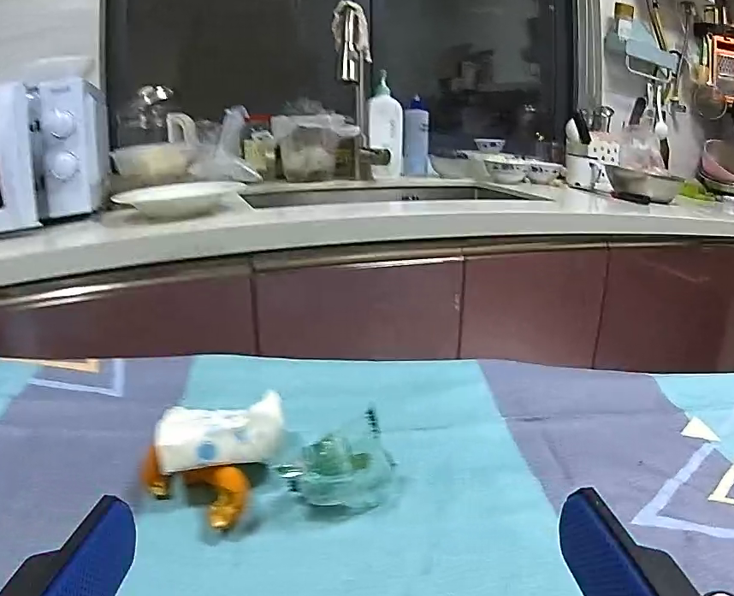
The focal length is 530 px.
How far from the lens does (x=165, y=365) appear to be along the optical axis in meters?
0.470

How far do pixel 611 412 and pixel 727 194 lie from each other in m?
1.818

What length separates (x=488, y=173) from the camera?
1347 millimetres

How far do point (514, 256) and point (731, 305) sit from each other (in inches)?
33.98

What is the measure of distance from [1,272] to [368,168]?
2.889 ft

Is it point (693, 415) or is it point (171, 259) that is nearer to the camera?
point (693, 415)

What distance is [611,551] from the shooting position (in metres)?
0.081

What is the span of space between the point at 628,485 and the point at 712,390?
0.209 meters

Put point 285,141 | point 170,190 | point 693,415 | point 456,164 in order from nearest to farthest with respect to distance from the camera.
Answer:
1. point 693,415
2. point 170,190
3. point 285,141
4. point 456,164

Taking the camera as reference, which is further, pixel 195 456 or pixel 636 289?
pixel 636 289

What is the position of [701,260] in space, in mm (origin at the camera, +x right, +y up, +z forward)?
(847, 117, 1138)

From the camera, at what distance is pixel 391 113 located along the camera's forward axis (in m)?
1.256

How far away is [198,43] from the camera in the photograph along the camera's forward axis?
1223 millimetres

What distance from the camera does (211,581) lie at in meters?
0.236

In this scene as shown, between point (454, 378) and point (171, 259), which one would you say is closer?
point (454, 378)

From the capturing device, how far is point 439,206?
895 millimetres

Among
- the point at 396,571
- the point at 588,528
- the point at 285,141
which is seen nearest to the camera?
the point at 588,528

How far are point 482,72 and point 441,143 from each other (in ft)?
1.201

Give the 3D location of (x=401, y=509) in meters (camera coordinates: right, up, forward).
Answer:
(0.022, -0.125, 0.296)

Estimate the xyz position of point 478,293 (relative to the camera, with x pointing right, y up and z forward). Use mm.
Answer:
(191, 9, 889)

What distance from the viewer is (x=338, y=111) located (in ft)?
4.600

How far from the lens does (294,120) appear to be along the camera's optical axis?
3.813 feet

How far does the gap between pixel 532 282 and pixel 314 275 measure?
409 mm
